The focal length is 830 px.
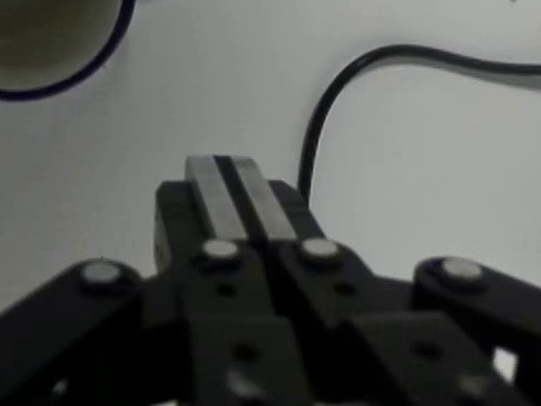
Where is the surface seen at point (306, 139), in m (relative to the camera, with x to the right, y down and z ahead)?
(0.020, -0.038, 0.503)

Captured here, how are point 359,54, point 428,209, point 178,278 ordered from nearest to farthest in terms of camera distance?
point 178,278 < point 359,54 < point 428,209

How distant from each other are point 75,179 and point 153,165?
45 mm

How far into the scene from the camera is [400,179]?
1.799ft

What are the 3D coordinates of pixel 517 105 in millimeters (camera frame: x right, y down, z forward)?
(144, -61, 554)

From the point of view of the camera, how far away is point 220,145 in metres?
0.482

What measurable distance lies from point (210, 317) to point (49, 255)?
385 millimetres

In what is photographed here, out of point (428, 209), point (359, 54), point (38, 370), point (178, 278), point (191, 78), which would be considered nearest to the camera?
point (38, 370)

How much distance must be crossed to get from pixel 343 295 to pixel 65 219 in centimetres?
35.9

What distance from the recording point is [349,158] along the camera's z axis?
525 millimetres

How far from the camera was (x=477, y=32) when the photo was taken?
51.3 centimetres

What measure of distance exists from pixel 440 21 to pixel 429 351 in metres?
0.415

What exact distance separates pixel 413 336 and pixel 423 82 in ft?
1.382

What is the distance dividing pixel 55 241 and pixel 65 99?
9.0cm

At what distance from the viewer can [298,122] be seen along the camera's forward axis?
49.5 centimetres

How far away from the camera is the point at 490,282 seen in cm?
13.0

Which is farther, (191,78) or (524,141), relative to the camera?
(524,141)

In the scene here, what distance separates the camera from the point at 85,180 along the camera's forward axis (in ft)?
1.498

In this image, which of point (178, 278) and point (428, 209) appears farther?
point (428, 209)

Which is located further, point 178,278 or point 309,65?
point 309,65

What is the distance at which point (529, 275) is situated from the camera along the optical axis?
640 millimetres

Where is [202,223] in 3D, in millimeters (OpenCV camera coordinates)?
(-12, 3, 143)

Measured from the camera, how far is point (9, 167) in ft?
1.421
